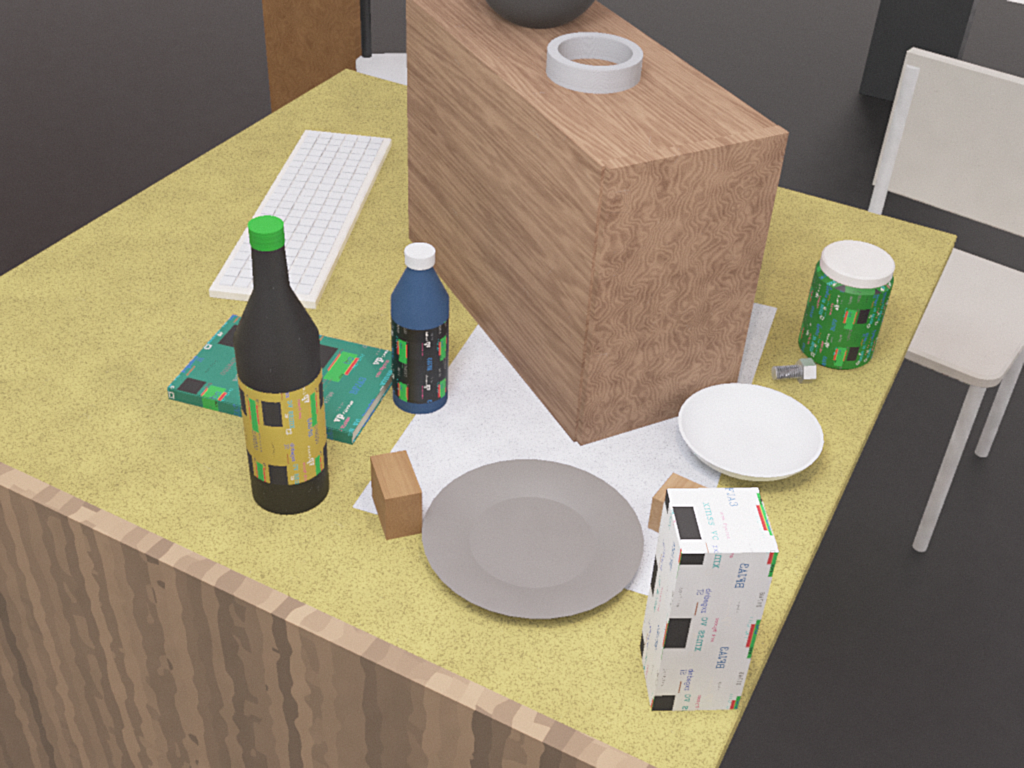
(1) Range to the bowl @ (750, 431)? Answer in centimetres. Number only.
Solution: 126.9
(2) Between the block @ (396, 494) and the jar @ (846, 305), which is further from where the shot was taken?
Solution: jar
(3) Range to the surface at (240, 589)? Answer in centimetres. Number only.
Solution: 88.9
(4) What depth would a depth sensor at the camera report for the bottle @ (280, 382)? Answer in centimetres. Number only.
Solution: 104.6
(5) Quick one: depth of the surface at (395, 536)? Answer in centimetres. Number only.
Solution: 112.5
